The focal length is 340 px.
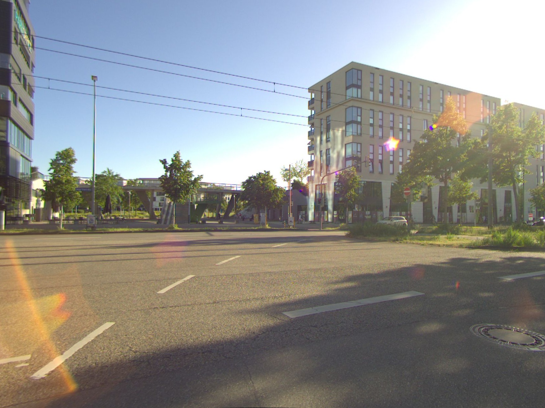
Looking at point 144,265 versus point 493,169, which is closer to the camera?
point 144,265

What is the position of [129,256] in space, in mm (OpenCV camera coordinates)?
(-3937, 1388, 9089)

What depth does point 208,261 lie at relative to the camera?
8.55 metres

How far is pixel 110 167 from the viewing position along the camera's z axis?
179 ft

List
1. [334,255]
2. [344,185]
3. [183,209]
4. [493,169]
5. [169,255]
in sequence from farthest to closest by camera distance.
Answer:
[183,209] → [344,185] → [493,169] → [334,255] → [169,255]

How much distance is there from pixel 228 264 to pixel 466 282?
5257 mm

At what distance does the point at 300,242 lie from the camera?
13726 millimetres

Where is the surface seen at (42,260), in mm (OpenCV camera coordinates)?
(-5717, 1352, 8149)

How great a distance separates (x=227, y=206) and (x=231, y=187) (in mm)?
8243

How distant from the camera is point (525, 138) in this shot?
101 feet

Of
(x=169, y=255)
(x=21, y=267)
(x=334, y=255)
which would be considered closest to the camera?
(x=21, y=267)

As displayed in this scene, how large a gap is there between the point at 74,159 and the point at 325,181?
42.9 meters

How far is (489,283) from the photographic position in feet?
22.8

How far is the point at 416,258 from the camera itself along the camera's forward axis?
9.96 m

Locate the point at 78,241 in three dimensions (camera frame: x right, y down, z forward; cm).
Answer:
(-786, 145, 1328)

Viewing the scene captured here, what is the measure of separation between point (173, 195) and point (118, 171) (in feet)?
108

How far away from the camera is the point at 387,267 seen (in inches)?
332

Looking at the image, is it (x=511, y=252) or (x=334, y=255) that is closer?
(x=334, y=255)

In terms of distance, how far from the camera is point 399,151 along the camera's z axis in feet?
196

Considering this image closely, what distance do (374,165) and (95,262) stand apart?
53.9 metres

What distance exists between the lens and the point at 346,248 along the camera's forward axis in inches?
469

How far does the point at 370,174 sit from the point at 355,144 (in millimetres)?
5465

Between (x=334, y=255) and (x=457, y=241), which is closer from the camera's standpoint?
(x=334, y=255)
